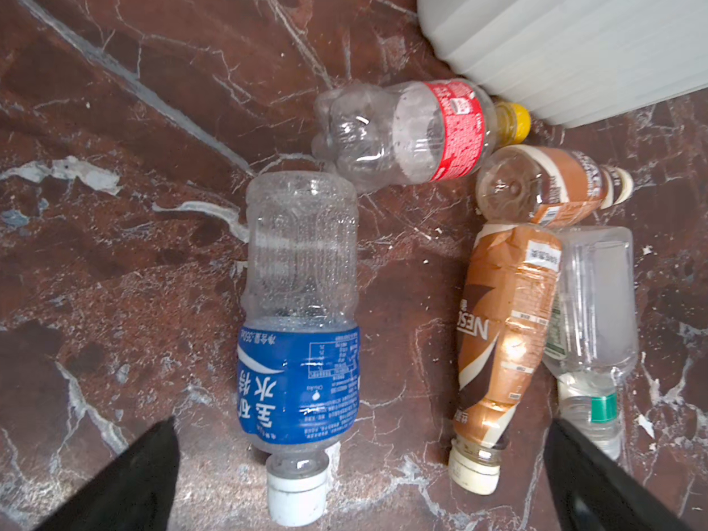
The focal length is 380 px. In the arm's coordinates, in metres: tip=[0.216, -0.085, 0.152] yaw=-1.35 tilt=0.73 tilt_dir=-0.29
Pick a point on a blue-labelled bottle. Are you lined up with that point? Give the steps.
Blue-labelled bottle: at (300, 332)
Where the gripper would land, going straight down: (277, 375)
Gap right in the image: about 0.009 m
Gap up in the image: about 0.017 m
Image right, in the arm's axes = (cos(yaw), sin(yaw)) = (cos(-1.35), sin(-1.35)) = (0.219, -0.976)
Image up, in the arm's axes = (-sin(yaw), cos(yaw)) = (0.976, 0.219)
Move = gap right * image right + gap up * image up = 0.009 * (0.219, -0.976) + 0.017 * (0.976, 0.219) = (0.019, -0.005) m
Target = tip + move = (0.216, -0.085) + (0.019, -0.005) = (0.235, -0.090) m
Length of the move = sqrt(0.019^2 + (-0.005)^2) = 0.01965 m
Lined up (within 0.02 m)? 0.01965 < 0.02, so yes
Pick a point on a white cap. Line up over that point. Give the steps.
White cap: at (296, 495)
Where the gripper would land, going straight down: (277, 375)
Gap right in the image: about 0.013 m
Gap up in the image: about -0.055 m
Image right, in the arm's axes = (cos(yaw), sin(yaw)) = (cos(-1.35), sin(-1.35)) = (0.219, -0.976)
Image up, in the arm's axes = (-sin(yaw), cos(yaw)) = (0.976, 0.219)
Move = gap right * image right + gap up * image up = 0.013 * (0.219, -0.976) + (-0.055) * (0.976, 0.219) = (-0.051, -0.025) m
Target = tip + move = (0.216, -0.085) + (-0.051, -0.025) = (0.165, -0.110) m
Length of the move = sqrt((-0.051)^2 + (-0.025)^2) = 0.057 m
Lined up before moving (within 0.02 m)? 0.057 >= 0.02, so no
